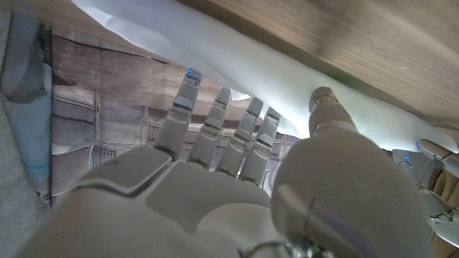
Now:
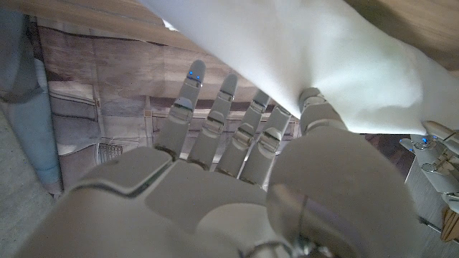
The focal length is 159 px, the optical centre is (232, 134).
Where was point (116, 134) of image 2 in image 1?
[111, 139]
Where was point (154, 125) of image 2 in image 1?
[150, 134]
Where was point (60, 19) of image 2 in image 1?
[74, 32]
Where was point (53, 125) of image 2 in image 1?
[51, 125]
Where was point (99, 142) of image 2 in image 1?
[93, 145]
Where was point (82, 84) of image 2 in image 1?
[85, 89]
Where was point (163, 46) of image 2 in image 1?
[166, 64]
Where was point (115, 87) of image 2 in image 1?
[117, 96]
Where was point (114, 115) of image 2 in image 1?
[112, 121]
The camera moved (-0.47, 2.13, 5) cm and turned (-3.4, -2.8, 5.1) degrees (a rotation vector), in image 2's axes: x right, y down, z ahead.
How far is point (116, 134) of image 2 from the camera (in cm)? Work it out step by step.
In image 1: (111, 139)
Lens distortion: small
Without the rotation = (111, 139) rotated by (3.4, 2.8, -5.1) degrees = (124, 140)
Disparity in x = 124 - 116 = 8 px, too small to triangulate
Depth: about 60.9 cm
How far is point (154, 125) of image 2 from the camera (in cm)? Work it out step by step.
In image 1: (150, 134)
Lens distortion: small
Without the rotation = (150, 134) rotated by (3.4, 2.8, -5.1) degrees = (159, 131)
Disparity in y = 131 - 125 = 6 px, too small to triangulate
Depth: about 60.9 cm
